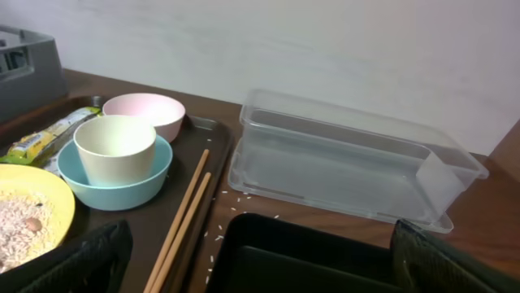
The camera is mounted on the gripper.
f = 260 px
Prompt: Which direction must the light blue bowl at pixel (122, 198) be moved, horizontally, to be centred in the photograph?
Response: Right.

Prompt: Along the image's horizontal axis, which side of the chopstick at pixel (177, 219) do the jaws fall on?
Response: Right.

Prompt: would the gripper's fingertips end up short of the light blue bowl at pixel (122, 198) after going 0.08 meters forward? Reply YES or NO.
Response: YES.

